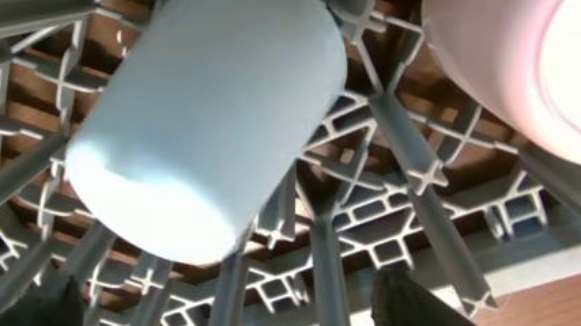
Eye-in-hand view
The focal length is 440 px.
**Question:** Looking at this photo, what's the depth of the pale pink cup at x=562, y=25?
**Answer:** 94 mm

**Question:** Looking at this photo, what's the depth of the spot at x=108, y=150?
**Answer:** 115 mm

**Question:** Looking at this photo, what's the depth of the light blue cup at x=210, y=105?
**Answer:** 122 mm

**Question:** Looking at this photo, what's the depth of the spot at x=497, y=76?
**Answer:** 108 mm

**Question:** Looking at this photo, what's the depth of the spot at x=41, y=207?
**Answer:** 229 mm

